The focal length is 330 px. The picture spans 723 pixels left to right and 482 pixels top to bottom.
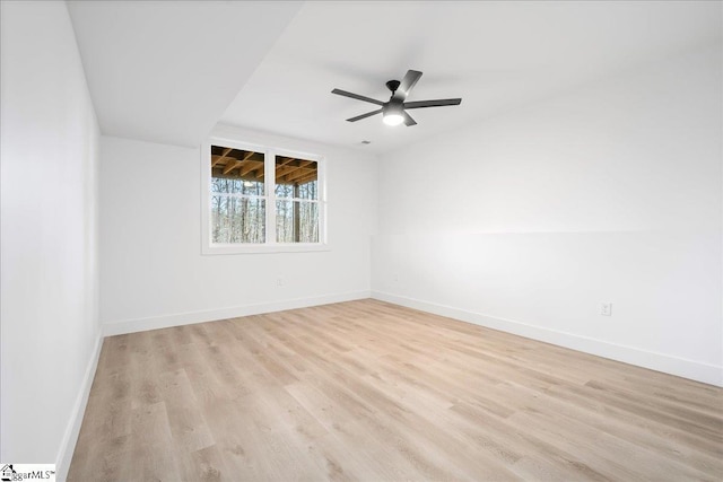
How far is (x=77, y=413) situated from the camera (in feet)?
6.04

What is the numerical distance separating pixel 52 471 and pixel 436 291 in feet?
13.7

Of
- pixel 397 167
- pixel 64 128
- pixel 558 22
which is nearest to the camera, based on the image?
pixel 64 128

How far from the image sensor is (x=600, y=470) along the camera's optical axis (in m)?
1.55

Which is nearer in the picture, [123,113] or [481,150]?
[123,113]

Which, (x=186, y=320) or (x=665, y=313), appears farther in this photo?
(x=186, y=320)

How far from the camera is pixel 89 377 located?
2402mm

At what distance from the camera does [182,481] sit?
1470mm

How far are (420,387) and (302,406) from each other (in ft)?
2.82

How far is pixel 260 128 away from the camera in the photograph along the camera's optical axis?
446 cm

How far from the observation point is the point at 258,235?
15.8 feet

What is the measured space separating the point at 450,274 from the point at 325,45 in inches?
126

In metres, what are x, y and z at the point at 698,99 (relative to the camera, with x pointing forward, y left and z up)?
(2.58, -2.67, 1.12)

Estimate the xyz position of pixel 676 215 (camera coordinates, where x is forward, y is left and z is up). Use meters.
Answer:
(2.67, -2.58, 0.21)

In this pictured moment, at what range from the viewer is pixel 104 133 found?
3551 millimetres

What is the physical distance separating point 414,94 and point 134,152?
10.6ft

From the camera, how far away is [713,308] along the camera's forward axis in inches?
98.2

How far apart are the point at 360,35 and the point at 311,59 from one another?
52 centimetres

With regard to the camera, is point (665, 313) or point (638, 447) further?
point (665, 313)

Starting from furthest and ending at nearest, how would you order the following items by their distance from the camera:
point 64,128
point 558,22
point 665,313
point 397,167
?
point 397,167, point 665,313, point 558,22, point 64,128

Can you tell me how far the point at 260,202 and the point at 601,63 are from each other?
4.19m

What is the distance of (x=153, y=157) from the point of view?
3.88 meters

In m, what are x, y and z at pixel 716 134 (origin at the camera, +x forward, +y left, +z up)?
(2.49, -2.71, 0.81)
